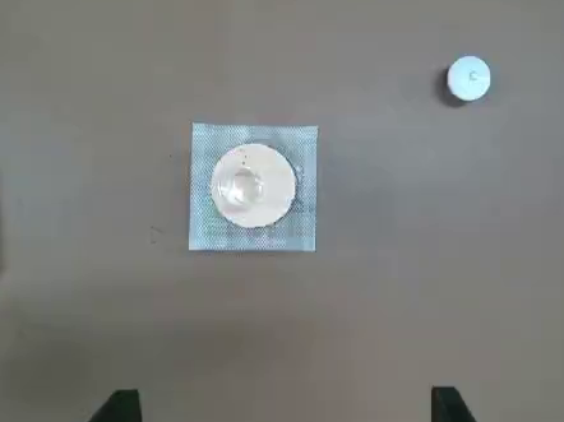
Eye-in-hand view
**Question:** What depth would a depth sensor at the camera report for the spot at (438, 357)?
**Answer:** 612 millimetres

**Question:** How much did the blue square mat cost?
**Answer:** The photo can't show that.

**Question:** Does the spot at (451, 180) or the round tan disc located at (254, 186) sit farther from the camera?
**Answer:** The spot at (451, 180)

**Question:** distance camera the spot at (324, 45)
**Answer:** 613 millimetres

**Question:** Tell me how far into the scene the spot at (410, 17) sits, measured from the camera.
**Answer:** 605 millimetres

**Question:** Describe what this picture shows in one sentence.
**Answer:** A pale round disc with a small clear object on it rests on a light blue textured square, with a small round white object off to the upper right on a plain grey-brown surface and two dark gripper tips at the bottom edge.

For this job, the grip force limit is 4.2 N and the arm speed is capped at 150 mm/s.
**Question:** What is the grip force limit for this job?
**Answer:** The grip force limit is 4.2 N.

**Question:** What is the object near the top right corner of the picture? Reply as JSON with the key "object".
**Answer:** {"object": "small round white cap-like object"}

